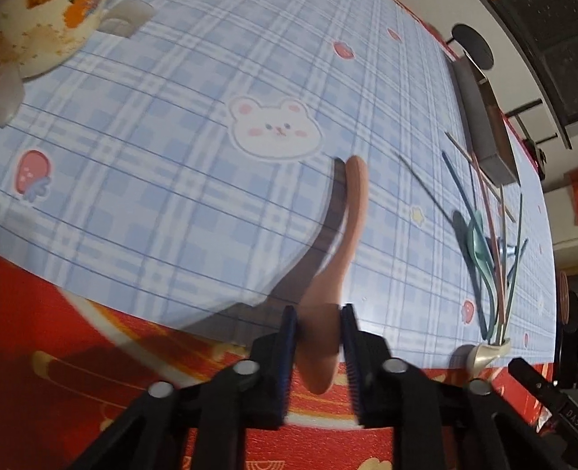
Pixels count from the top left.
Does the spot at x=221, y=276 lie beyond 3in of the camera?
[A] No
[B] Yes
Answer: B
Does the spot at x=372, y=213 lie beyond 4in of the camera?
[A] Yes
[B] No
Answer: A
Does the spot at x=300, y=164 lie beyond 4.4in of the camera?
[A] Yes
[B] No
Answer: A
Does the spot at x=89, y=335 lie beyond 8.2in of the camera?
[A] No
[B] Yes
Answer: A
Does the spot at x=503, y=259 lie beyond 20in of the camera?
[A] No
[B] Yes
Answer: A
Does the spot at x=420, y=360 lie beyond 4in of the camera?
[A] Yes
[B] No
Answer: A
